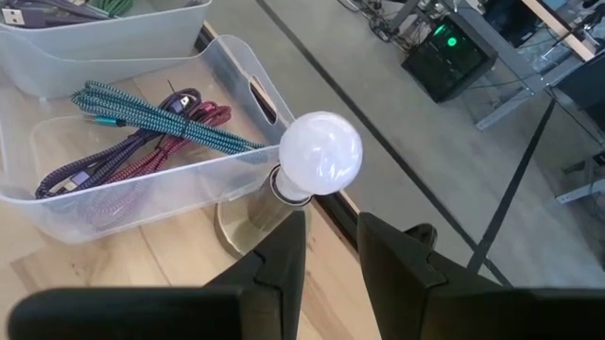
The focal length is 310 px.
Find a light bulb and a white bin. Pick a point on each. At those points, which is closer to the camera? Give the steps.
Light bulb: pixel (319, 144), depth ≈ 20.1 cm
White bin: pixel (49, 138), depth ≈ 25.9 cm
Comparison: 20.1 < 25.9
Closer to the camera: light bulb
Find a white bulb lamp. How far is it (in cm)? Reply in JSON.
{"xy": [316, 170], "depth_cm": 20.2}
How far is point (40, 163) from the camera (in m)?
0.25
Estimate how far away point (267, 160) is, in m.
0.25
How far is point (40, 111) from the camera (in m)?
0.27
